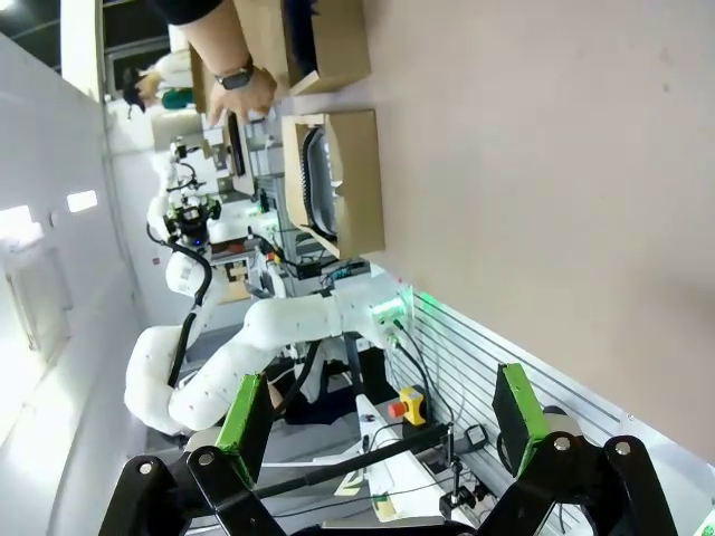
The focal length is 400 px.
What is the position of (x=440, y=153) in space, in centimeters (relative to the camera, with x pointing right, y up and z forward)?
(10.2, 15.2, 47.9)

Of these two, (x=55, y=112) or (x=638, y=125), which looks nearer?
(x=638, y=125)

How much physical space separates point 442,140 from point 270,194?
7.514 feet

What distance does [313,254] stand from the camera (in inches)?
111.89

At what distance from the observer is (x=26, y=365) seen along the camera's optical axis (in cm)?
193.9

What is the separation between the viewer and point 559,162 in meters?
0.314

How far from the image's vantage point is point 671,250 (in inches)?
9.05

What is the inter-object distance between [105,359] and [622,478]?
430.1 centimetres

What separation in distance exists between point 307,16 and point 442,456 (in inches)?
39.72

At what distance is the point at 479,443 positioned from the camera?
778mm

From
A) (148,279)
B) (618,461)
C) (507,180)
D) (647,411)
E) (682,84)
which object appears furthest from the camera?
(148,279)

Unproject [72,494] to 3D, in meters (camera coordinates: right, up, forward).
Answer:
(-1.859, -1.413, 1.897)

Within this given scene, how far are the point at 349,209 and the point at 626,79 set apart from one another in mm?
477

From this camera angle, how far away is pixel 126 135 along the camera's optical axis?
17.003 ft

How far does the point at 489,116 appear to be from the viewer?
37.9 cm

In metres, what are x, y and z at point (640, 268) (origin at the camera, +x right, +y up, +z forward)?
(0.218, 0.006, 0.261)

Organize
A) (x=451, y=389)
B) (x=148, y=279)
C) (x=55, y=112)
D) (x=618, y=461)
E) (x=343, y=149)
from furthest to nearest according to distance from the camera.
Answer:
(x=148, y=279), (x=55, y=112), (x=451, y=389), (x=343, y=149), (x=618, y=461)

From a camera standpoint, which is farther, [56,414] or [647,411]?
[56,414]

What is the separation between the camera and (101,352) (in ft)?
11.029

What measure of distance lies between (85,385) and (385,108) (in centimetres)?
337.6

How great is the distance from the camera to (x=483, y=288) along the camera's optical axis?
0.471m

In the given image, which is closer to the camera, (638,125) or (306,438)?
(638,125)

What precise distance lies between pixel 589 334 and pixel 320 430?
140.30 inches
